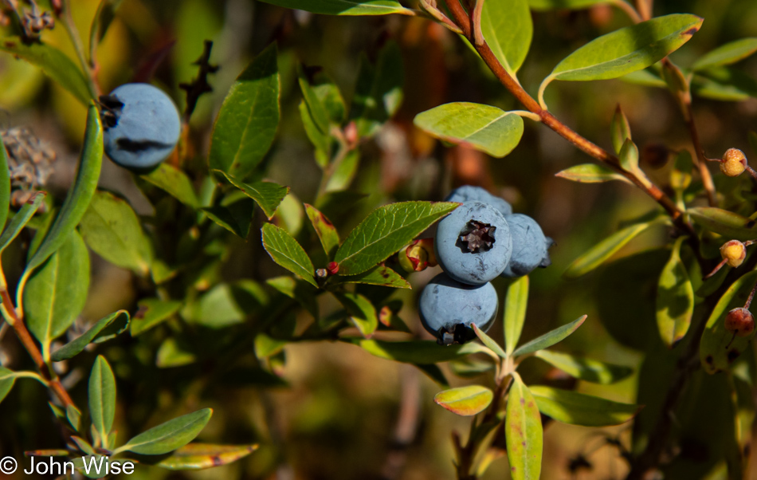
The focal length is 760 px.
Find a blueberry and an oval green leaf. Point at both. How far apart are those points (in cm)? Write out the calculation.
Blueberry: pixel (139, 126), depth ≈ 8.7 cm
Oval green leaf: pixel (248, 117), depth ≈ 8.8 cm
Offset in the image plane ≈ 1.2 cm
Depth offset = 8.8 − 8.7 = 0.1 cm
Distance = √(offset in the image plane² + depth offset²) = √(1.2² + 0.1²) = 1.2 cm
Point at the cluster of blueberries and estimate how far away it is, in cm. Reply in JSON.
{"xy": [477, 263], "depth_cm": 7.5}
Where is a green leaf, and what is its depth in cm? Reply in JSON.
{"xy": [75, 193], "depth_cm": 8.2}
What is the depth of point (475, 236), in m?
0.075
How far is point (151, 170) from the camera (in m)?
0.090
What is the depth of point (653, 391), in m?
0.104
